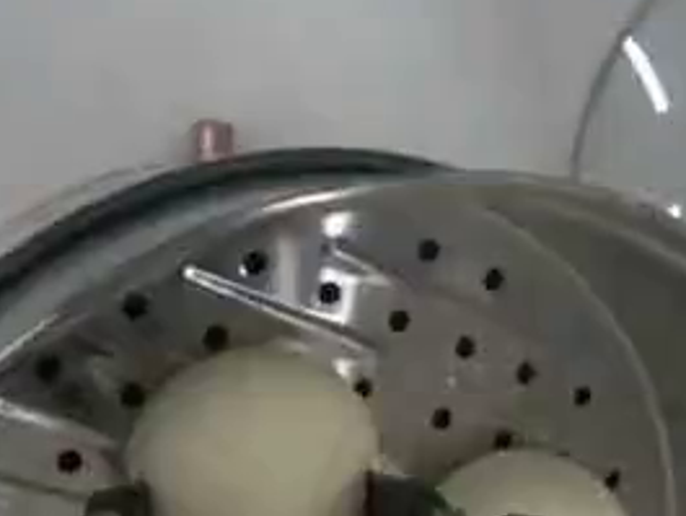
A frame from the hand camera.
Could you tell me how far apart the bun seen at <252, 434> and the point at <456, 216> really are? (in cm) Approx. 9.8cm
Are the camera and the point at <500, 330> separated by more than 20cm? Yes
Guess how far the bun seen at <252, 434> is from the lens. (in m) Approx. 0.199m
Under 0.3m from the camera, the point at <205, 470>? Yes
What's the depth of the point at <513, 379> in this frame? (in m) Approx. 0.279m
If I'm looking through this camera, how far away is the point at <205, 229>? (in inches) Approx. 6.6in
